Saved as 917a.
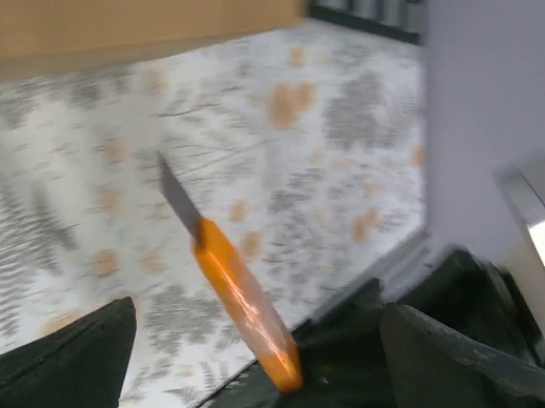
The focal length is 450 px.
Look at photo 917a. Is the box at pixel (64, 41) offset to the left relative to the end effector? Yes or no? Yes
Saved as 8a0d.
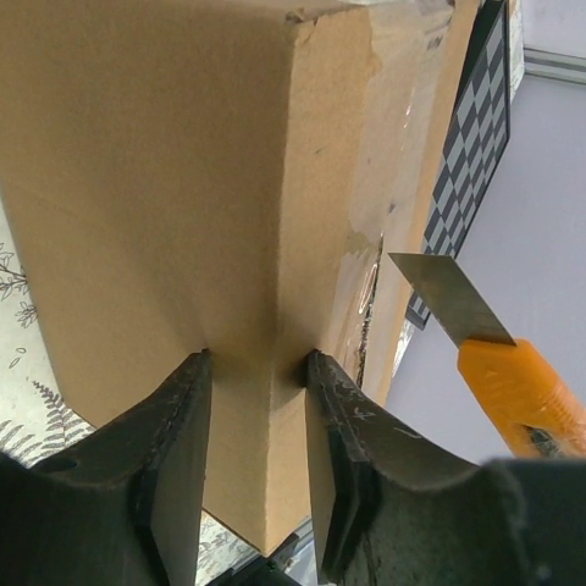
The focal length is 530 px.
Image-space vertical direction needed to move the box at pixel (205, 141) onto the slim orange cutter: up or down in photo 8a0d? Down
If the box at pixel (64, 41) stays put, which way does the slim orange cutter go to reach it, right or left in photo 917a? Left
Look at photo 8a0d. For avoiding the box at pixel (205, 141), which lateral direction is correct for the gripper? Right
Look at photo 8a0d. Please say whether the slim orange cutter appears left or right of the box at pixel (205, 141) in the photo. Right
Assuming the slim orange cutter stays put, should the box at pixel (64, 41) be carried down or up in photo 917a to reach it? Down
